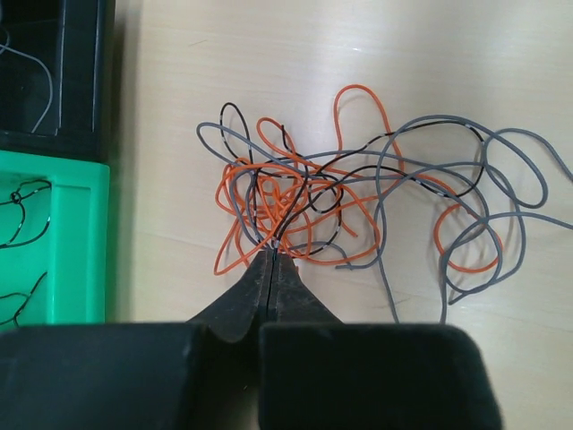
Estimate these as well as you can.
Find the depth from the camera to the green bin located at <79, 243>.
roughly 0.199 m
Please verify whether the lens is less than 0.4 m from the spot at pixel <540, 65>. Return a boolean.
true
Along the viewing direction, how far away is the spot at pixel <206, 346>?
roughly 0.041 m
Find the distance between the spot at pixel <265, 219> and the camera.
roughly 0.213 m
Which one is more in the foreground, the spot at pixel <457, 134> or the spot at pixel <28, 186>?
the spot at pixel <457, 134>
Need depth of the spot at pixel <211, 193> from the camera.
roughly 0.223 m
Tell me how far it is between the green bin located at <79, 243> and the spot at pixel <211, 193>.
roughly 0.081 m
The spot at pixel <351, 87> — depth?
roughly 0.208 m
